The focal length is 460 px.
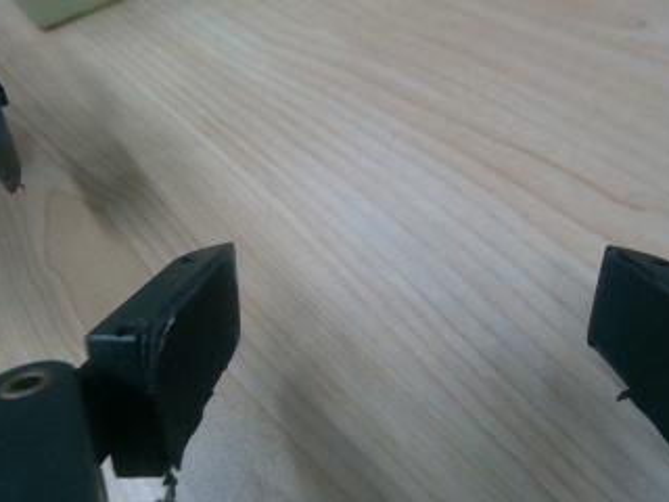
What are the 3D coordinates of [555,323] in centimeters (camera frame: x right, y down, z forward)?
(5.8, 1.9, 11.5)

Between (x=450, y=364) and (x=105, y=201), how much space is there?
0.418 feet

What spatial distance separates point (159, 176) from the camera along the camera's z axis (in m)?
0.167

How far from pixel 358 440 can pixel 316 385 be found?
0.056 feet

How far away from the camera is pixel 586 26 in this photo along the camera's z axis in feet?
0.613

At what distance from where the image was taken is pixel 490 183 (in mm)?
145

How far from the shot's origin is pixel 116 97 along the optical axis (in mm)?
197

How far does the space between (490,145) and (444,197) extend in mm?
29

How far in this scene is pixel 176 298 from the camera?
6.5cm

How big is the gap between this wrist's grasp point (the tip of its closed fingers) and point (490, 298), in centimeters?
2.8

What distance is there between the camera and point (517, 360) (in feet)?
0.366

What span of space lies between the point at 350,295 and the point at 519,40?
13.8 centimetres

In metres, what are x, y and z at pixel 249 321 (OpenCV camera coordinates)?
(-0.023, 0.020, 0.129)

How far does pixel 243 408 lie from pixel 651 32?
8.37 inches

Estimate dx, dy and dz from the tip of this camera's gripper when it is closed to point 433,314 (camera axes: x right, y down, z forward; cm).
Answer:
(1.0, 1.1, 1.1)

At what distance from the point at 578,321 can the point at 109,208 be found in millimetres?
151

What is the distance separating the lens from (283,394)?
0.116 m

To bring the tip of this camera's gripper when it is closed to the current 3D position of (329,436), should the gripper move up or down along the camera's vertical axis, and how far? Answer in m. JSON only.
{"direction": "down", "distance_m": 0.038}

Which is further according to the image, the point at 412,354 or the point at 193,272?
the point at 412,354

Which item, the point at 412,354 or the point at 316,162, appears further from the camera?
the point at 316,162

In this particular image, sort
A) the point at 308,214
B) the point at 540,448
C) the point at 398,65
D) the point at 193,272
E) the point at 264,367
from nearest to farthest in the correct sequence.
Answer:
the point at 193,272
the point at 540,448
the point at 264,367
the point at 308,214
the point at 398,65

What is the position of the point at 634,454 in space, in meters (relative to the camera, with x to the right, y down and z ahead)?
(0.067, 0.046, 0.096)

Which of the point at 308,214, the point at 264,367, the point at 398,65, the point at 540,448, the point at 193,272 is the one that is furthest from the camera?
the point at 398,65

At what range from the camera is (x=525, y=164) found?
0.147 meters

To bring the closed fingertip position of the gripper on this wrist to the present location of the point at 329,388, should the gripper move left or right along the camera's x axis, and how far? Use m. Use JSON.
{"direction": "left", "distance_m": 0.019}

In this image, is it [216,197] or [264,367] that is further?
[216,197]

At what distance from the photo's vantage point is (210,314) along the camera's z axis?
0.074 meters
